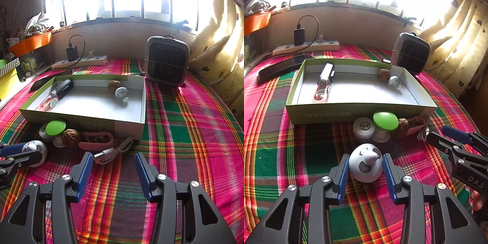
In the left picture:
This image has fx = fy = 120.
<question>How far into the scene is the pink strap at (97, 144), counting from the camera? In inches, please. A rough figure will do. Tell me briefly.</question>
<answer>Roughly 6 inches from the viewpoint.</answer>
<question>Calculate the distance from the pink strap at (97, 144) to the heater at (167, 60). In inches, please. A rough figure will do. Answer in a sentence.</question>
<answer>My estimate is 10 inches.</answer>
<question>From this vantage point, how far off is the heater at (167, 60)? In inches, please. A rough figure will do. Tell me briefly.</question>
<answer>Roughly 10 inches.</answer>
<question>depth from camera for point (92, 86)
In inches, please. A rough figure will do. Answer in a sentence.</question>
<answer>I'd estimate 11 inches.</answer>
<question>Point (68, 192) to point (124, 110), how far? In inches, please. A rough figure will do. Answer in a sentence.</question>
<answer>That's roughly 7 inches.</answer>
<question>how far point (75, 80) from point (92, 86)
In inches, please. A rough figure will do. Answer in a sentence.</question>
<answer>It's about 2 inches.</answer>
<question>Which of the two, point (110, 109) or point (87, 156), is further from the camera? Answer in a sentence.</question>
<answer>Point (110, 109) is deeper.</answer>
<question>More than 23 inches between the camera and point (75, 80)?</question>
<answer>No.</answer>
